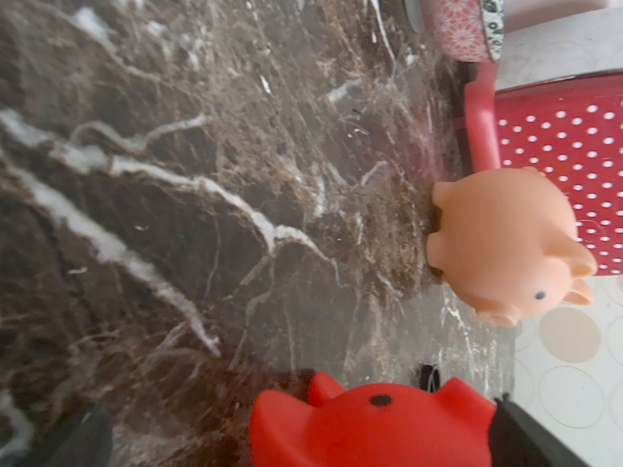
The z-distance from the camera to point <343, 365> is 0.21 m.
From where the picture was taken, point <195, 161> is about 0.12 m away.
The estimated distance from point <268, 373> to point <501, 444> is 0.09 m.
